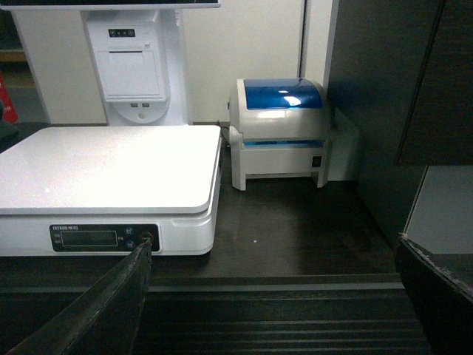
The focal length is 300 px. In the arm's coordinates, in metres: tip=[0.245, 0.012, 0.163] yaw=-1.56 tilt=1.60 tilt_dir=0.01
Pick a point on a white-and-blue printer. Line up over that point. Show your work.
White-and-blue printer: pixel (282, 129)
Where the gripper would land: below the image
Gap right in the image ≈ 0.052 m
Gap up in the image ≈ 0.388 m
Image right, in the arm's axes = (cos(yaw), sin(yaw)) = (cos(-1.56), sin(-1.56)) = (0.011, -1.000)
Image up, in the arm's axes = (-sin(yaw), cos(yaw)) = (1.000, 0.011)
Move = gap right · image right + gap up · image up = 0.052 · (0.011, -1.000) + 0.388 · (1.000, 0.011) = (0.389, -0.048) m
Target = tip + move = (0.245, 0.012) + (0.389, -0.048) = (0.634, -0.036) m
Distance to move = √(0.389² + (-0.048)²) = 0.392 m
Lined up to begin with (within 0.02 m)? 0.392 ≥ 0.02, so no
